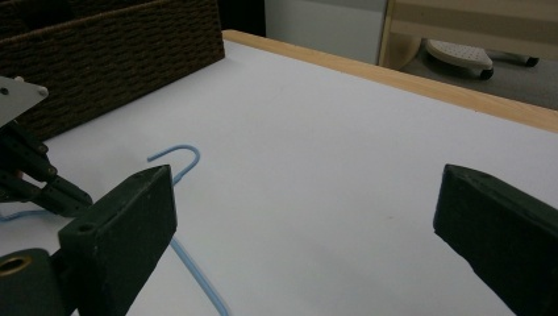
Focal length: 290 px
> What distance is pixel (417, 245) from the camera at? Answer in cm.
23.2 centimeters
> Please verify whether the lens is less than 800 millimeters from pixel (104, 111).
Yes
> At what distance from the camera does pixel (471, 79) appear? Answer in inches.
61.3 inches
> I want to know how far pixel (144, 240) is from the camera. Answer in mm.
73 millimeters
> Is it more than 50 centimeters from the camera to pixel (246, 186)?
No
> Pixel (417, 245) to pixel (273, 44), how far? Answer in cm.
51.2 centimeters
